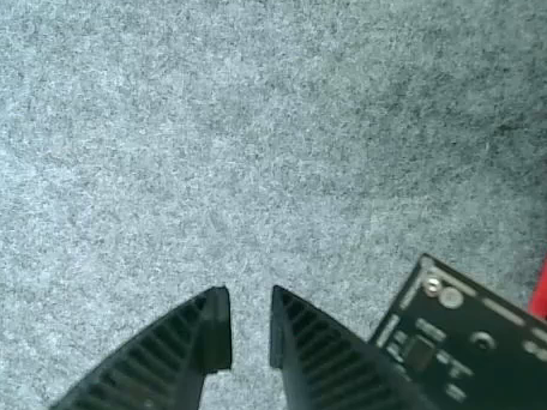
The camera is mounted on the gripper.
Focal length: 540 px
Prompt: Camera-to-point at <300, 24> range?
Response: Roughly 7.1 inches.

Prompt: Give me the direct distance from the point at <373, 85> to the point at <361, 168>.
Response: Roughly 1.1 inches.

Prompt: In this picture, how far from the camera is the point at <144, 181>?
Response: Roughly 7.9 inches.

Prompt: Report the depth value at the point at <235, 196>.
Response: Roughly 8.0 inches.

